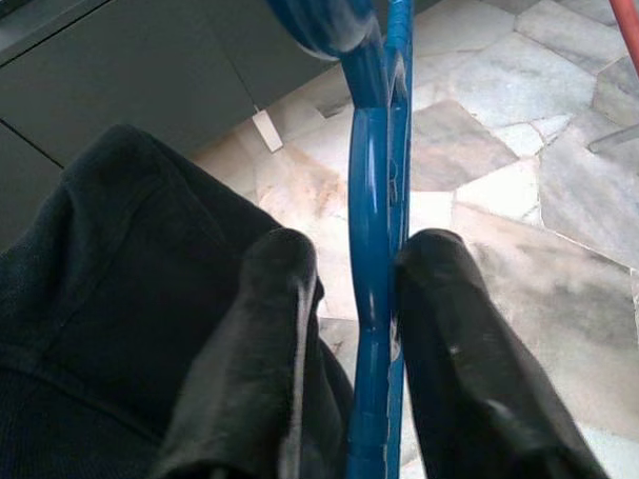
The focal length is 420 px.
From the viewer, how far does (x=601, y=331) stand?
0.69 m

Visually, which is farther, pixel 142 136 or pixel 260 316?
pixel 142 136

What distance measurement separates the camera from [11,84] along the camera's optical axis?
624 millimetres

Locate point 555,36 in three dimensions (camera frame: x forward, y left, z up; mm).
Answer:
(1013, -565, 487)

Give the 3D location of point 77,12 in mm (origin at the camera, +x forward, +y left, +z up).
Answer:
(599, 342, 321)

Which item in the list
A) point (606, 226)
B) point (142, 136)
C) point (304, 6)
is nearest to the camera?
point (304, 6)

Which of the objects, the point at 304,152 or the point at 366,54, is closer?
the point at 366,54

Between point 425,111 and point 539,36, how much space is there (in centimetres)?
33.5

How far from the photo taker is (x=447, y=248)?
9.3 cm

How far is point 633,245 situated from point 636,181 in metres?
0.14

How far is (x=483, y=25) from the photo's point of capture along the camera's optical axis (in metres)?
1.09

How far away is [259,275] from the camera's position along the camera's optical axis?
3.30 inches

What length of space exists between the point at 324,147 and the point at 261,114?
0.17 metres

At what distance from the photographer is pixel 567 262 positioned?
760 mm

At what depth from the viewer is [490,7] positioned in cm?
111.5

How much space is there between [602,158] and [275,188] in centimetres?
70.0

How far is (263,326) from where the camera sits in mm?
65

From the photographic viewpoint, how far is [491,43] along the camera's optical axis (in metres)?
1.06

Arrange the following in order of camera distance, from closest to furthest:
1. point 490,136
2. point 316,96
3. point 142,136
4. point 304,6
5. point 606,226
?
point 304,6 < point 142,136 < point 606,226 < point 490,136 < point 316,96

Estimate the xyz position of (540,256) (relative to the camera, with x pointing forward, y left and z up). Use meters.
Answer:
(0.779, -0.409, -0.032)

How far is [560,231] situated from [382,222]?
2.693ft

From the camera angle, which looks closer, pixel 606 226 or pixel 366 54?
pixel 366 54

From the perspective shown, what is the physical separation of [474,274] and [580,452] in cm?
3.5
